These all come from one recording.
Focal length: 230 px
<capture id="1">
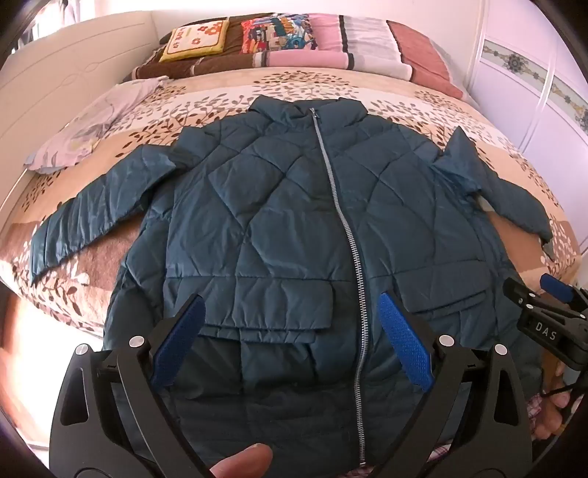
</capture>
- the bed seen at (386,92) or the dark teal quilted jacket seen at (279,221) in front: The dark teal quilted jacket
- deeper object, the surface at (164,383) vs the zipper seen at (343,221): The zipper seen at (343,221)
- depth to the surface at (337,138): 36.5 centimeters
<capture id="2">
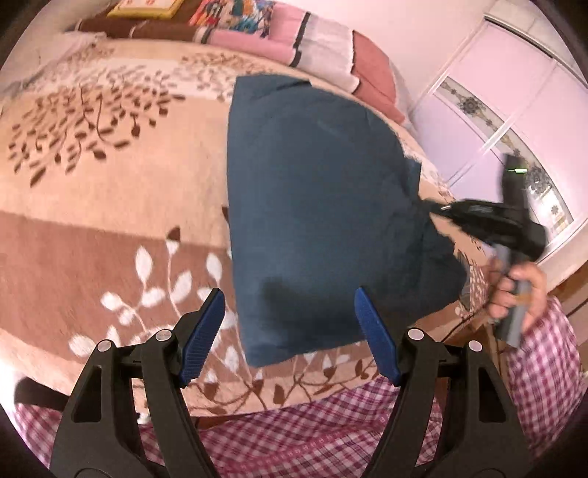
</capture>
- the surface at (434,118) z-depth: 143.8 centimeters
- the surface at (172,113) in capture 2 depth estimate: 29.3 centimeters
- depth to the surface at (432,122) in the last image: 146.6 centimeters
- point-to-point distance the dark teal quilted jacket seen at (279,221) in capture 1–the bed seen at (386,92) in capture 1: 70.9 centimeters
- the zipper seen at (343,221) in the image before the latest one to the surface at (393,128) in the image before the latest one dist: 29.0 centimeters
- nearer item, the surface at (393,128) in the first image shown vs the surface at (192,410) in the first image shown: The surface at (192,410) in the first image shown
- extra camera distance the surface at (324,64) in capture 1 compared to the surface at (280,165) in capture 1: 48.2 centimeters
